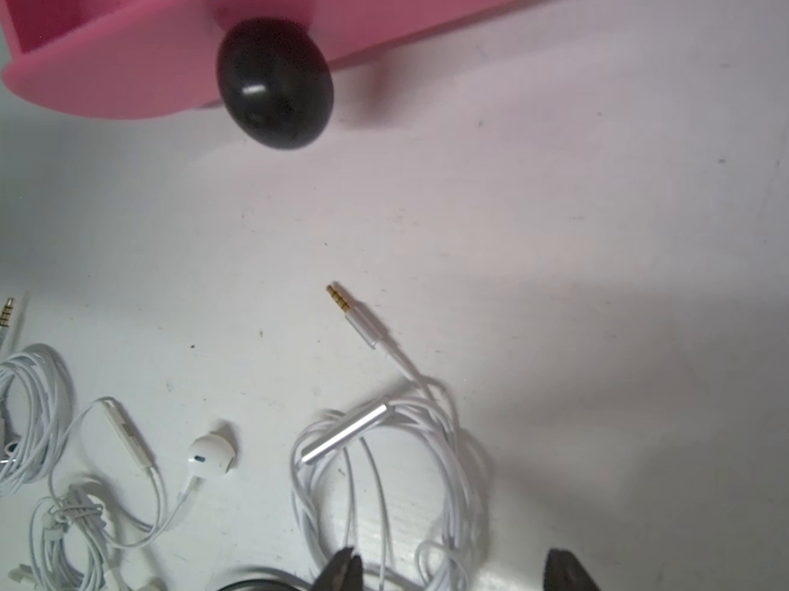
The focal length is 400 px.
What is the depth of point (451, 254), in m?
0.137
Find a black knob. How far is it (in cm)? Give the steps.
Location: (276, 87)
Opposite edges: (219, 92), (329, 75)
Span in pixels = √((329 − 219)² + (92 − 75)²) = 111 px
Physical span ≈ 3.0 cm
Distance = focal length × physical span ÷ span in pixels = 400 × 3.0 ÷ 111 = 10.8 cm
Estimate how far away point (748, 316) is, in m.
0.110
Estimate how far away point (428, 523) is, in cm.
13.8
